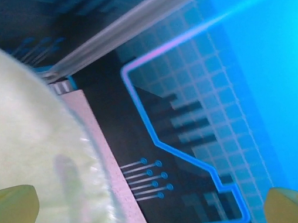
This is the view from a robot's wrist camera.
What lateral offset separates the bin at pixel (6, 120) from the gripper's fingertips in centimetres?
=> left by 13.0 cm
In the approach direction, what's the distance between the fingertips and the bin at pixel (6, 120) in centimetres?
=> approx. 11.0 cm
